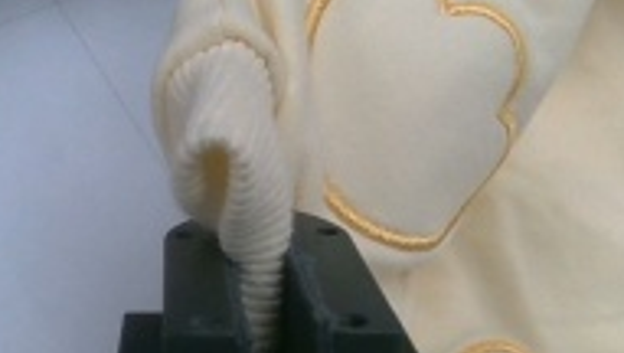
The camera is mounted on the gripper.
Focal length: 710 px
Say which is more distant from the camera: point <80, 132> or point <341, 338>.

Point <80, 132>.

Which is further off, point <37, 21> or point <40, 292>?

Point <37, 21>.

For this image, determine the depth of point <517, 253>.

~19 cm.

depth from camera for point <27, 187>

~21 cm.

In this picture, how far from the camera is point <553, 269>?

~19 cm.

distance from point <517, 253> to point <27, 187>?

~14 cm.

